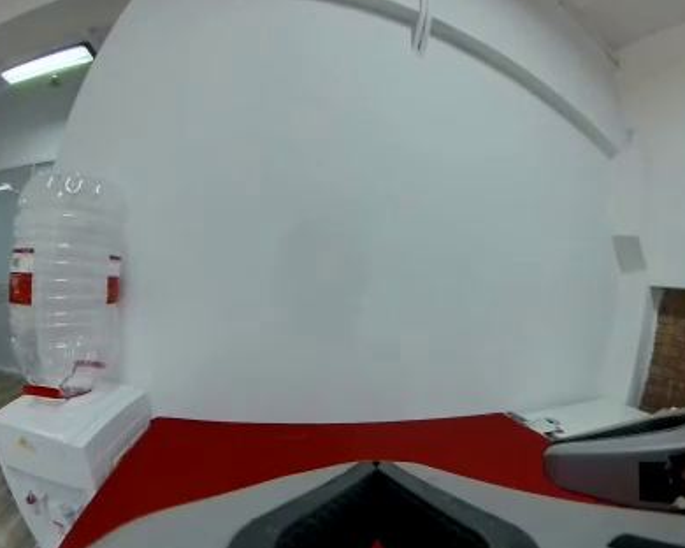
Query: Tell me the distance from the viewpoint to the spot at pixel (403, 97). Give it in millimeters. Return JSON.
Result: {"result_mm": 805}
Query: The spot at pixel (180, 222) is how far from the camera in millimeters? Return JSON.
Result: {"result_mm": 644}
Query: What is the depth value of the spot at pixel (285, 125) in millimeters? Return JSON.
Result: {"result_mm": 718}
